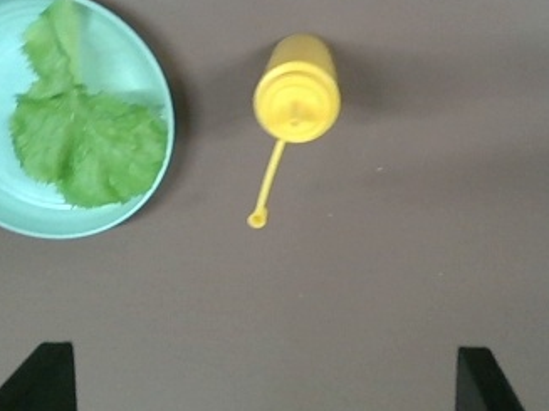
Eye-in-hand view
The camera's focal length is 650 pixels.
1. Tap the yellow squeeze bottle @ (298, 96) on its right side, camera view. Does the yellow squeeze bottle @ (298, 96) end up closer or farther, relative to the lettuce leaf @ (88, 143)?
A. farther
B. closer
B
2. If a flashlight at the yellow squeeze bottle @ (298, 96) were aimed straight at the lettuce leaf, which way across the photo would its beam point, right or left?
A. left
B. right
A
